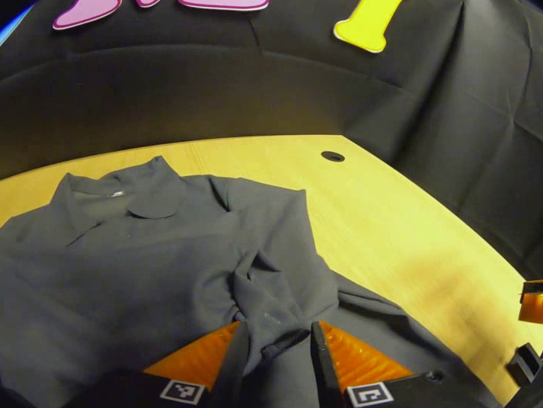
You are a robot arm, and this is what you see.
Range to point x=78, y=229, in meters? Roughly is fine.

0.25 m

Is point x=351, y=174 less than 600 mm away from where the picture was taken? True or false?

true

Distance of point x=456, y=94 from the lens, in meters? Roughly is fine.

0.45 m

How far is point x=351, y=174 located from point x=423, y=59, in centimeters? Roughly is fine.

45 cm

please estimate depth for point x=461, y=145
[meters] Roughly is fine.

0.48 m

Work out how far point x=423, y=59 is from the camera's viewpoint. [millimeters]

448 mm

